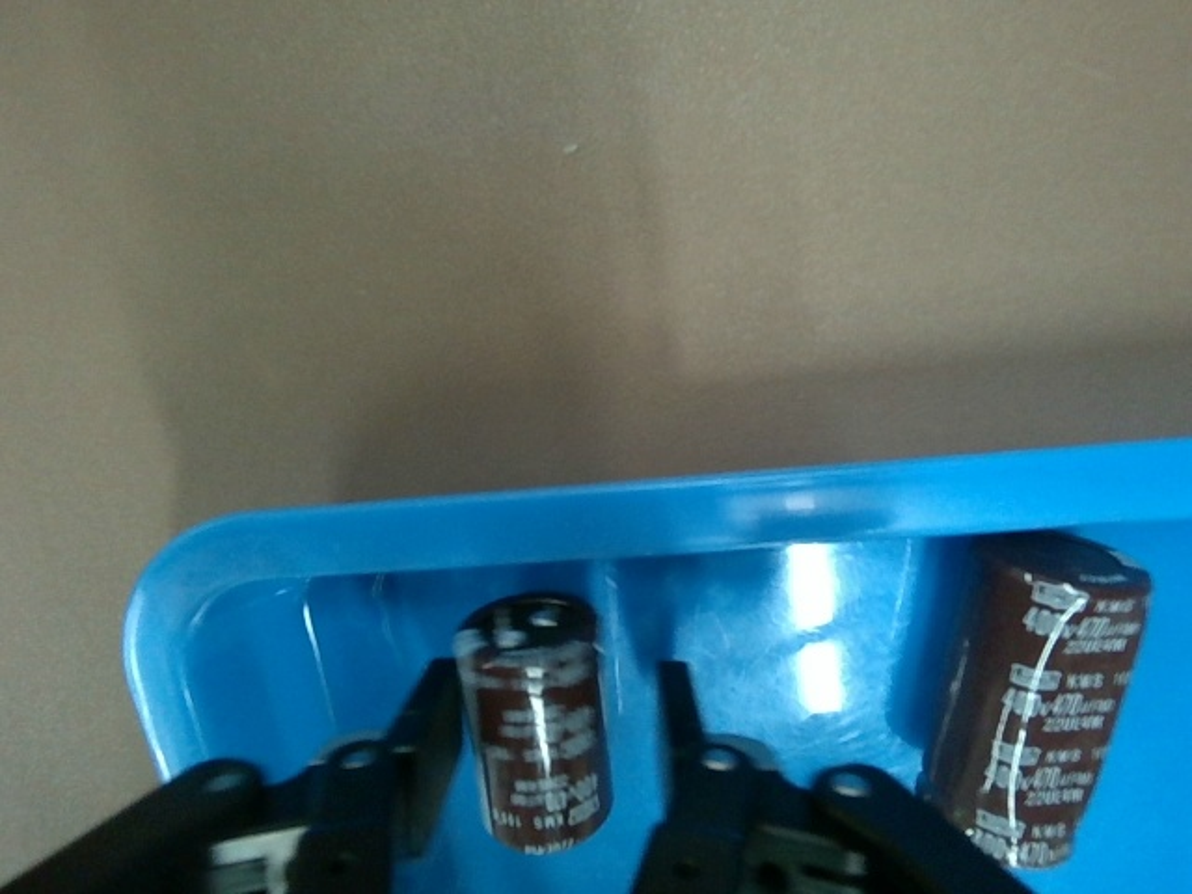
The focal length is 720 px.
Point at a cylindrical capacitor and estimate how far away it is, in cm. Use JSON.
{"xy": [528, 652], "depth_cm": 14.0}
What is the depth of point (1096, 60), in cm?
12.6
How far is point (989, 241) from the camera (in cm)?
13.6
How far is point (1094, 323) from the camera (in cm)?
13.9
